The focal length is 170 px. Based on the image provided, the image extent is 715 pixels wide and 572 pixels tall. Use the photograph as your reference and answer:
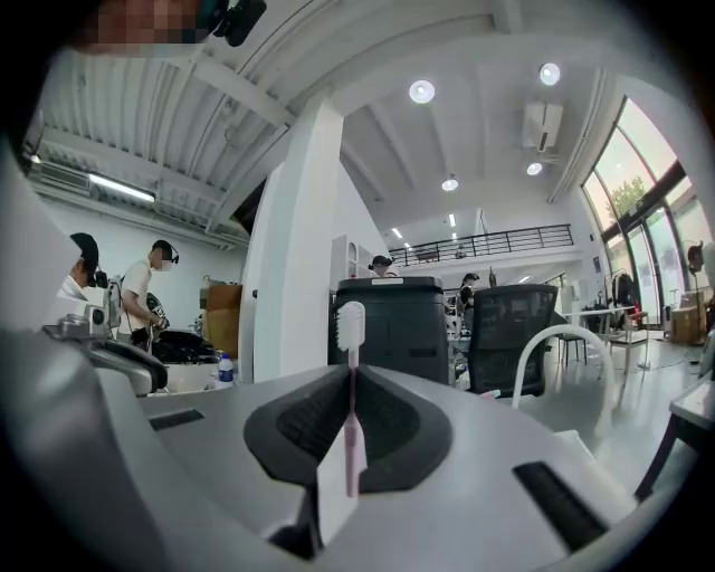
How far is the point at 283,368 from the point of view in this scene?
512 millimetres

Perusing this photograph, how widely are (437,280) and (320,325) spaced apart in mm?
537

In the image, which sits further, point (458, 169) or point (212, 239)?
point (458, 169)

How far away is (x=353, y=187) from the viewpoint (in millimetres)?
2937

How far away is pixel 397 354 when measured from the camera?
675 mm

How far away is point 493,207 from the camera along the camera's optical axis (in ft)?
14.524

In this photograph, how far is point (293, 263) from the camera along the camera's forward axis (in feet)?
1.964

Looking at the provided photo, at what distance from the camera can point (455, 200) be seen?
5012mm

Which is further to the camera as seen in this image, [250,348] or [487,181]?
[487,181]

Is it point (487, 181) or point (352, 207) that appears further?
point (487, 181)

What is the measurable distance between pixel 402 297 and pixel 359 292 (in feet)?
0.645

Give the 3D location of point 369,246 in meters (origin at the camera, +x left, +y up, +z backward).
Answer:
(-0.186, 0.640, -2.925)

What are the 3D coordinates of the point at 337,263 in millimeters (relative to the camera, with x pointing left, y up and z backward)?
(258, 244, -2084)

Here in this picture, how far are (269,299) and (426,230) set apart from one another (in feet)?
21.450

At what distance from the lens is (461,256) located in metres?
5.215

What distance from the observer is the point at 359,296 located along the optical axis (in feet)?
2.516

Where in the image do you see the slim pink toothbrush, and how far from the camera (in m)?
[352,385], 0.101 m

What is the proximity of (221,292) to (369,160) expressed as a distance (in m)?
5.453
